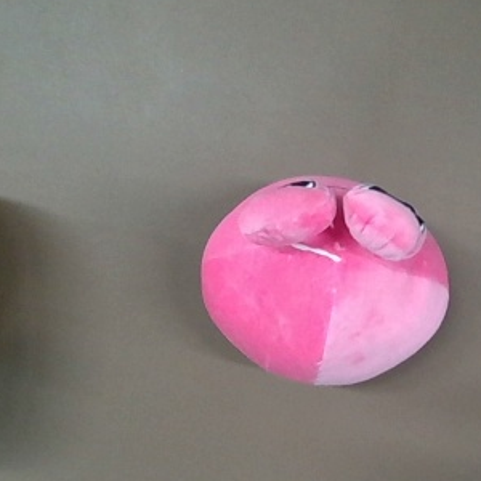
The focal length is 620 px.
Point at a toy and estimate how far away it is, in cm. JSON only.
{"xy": [326, 274], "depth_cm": 40.5}
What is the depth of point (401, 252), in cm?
37.6
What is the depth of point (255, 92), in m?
0.52
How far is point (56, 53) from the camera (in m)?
0.52
